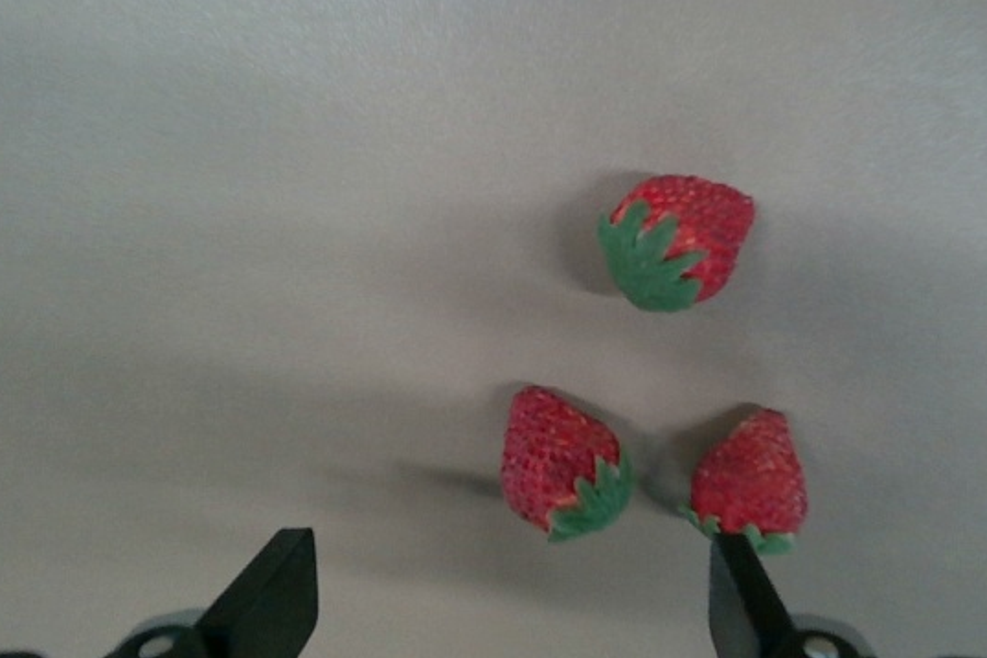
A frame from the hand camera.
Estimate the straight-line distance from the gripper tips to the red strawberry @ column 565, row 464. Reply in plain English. About 0.9 in straight-line.
